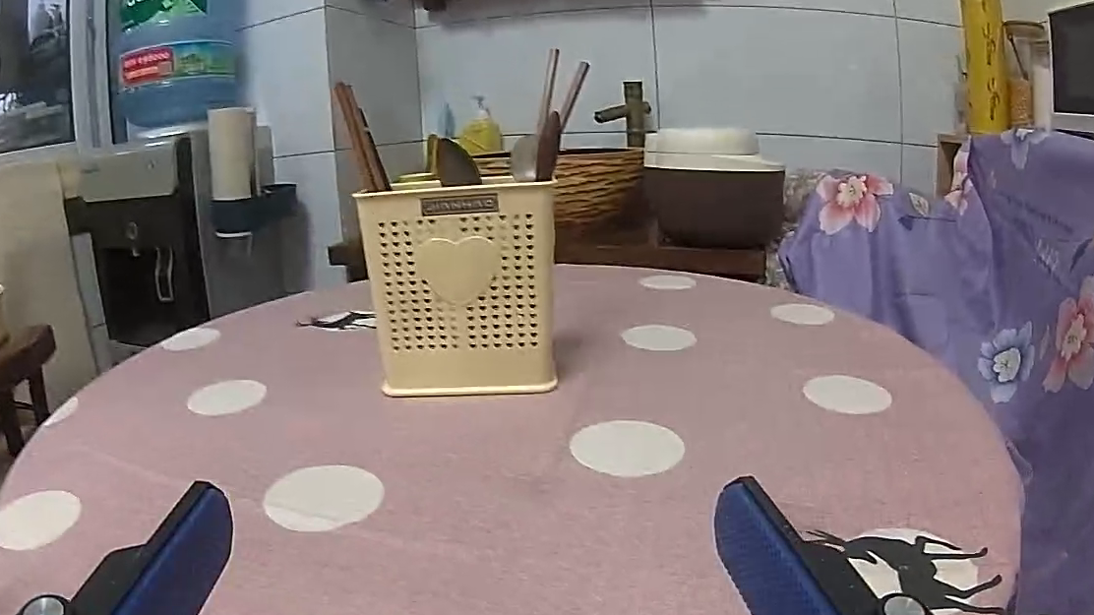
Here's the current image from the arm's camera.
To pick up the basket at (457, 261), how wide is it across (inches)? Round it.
The basket at (457, 261): about 5 inches.

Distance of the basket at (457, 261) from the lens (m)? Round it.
That's 0.42 metres.

